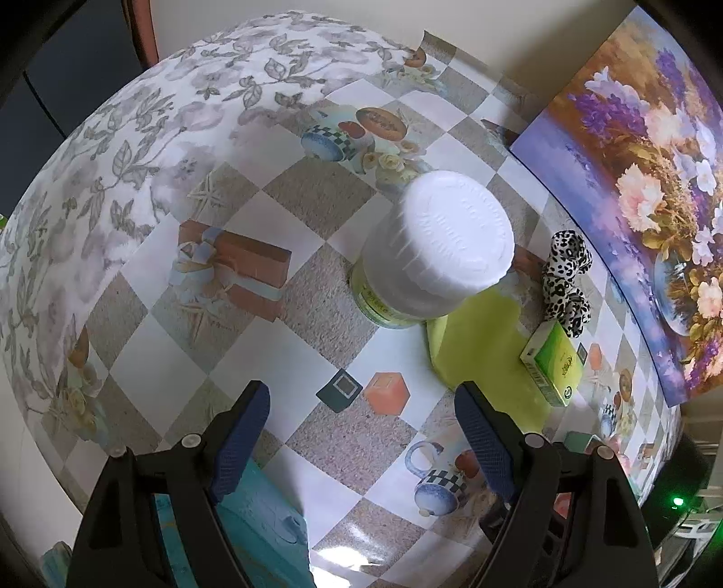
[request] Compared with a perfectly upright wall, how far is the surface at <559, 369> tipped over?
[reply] 89°.
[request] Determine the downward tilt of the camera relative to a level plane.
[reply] 73°.
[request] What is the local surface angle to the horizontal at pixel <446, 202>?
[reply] 1°.
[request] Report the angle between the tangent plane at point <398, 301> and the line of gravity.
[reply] 7°.
